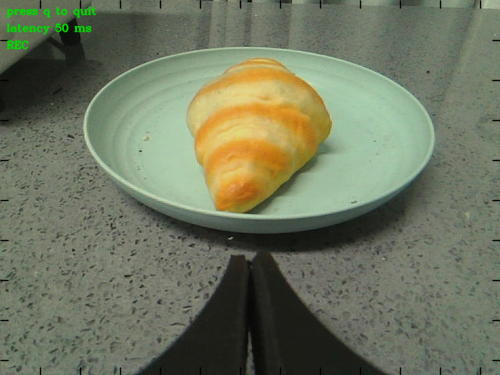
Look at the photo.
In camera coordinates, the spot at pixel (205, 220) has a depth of 169 millimeters.
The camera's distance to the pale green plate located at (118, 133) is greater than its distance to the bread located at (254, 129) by 47 millimeters.
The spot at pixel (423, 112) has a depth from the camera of 230 millimeters.
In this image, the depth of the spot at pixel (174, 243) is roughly 181 millimeters.
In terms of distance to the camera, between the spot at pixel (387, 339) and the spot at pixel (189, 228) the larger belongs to the spot at pixel (189, 228).
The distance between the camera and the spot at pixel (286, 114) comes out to 203 millimeters.
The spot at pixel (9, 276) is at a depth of 163 millimeters.
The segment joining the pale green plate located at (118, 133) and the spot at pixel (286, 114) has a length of 109 millimeters.
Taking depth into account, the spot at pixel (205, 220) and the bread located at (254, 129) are 55 millimeters apart.
